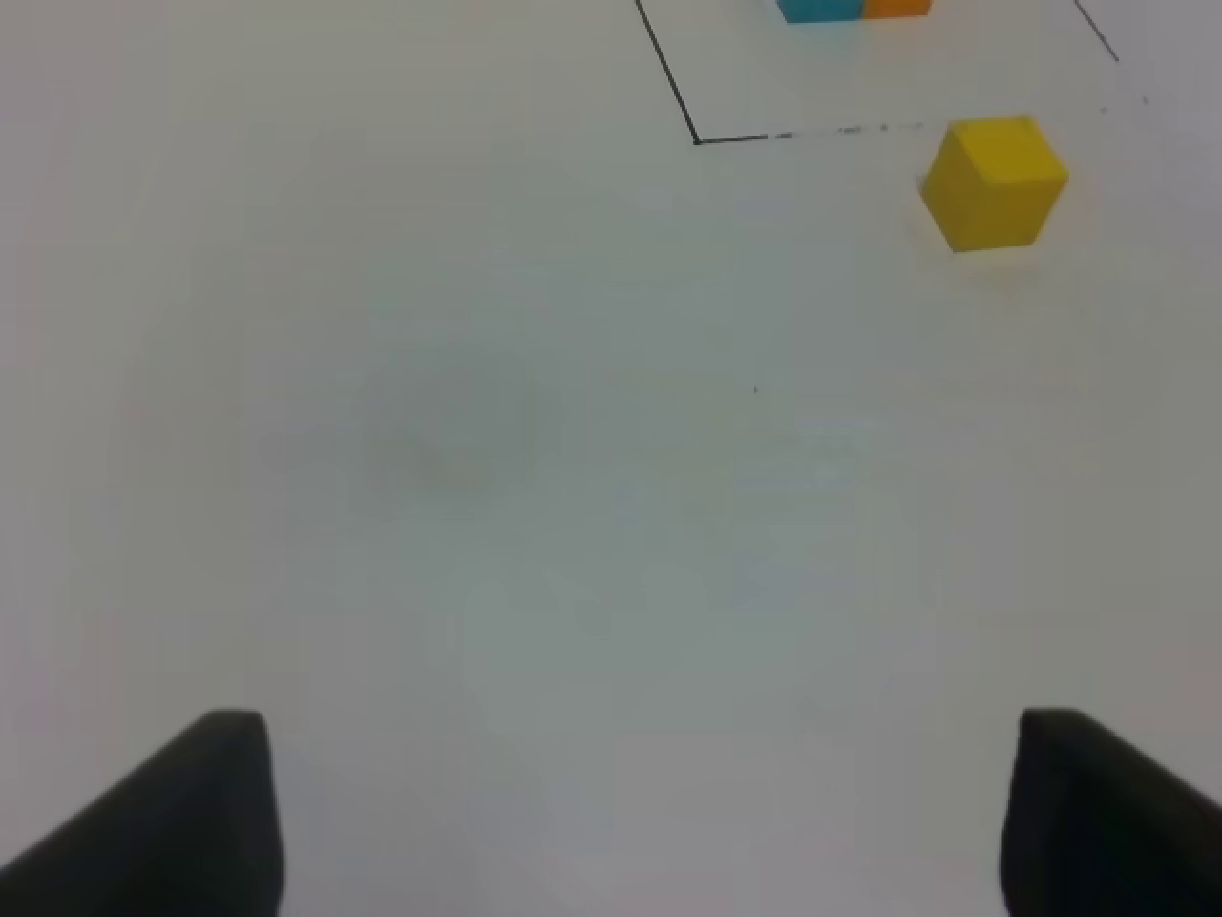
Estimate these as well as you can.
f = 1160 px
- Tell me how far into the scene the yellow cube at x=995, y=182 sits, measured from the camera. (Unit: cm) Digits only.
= 46.2
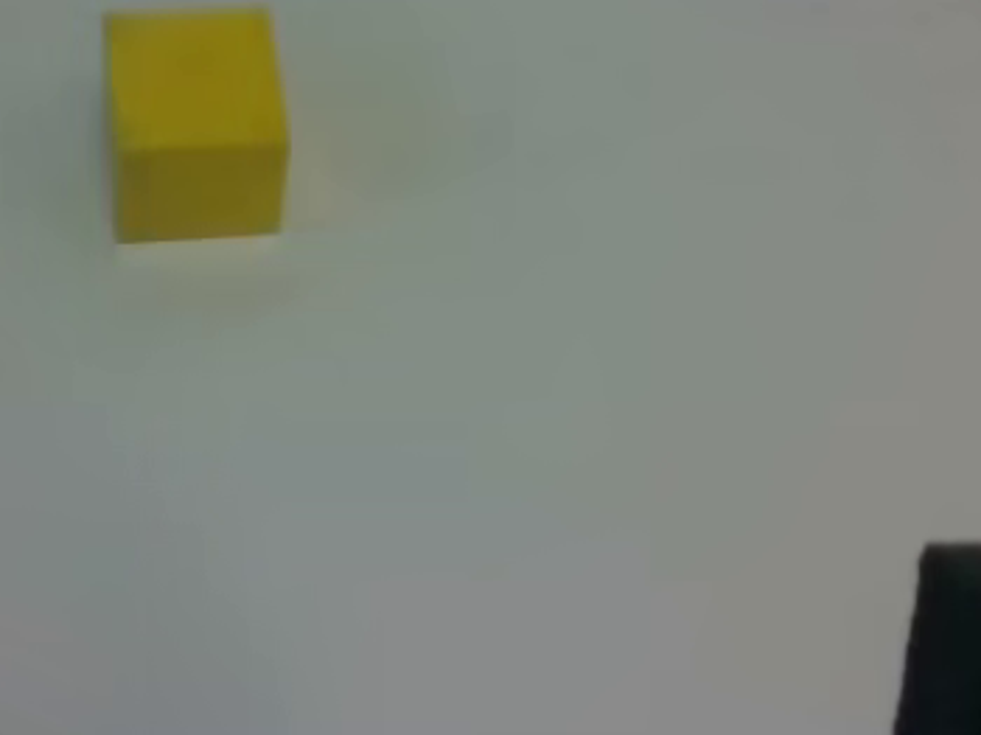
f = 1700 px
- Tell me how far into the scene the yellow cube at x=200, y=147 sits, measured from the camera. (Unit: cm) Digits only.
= 37.5
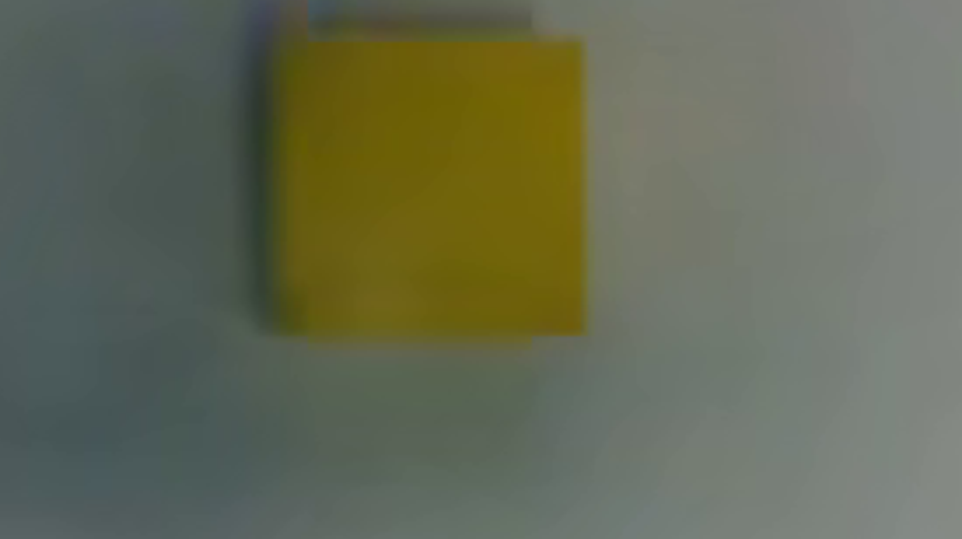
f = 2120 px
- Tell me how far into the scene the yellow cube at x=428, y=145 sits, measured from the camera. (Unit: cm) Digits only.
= 28.6
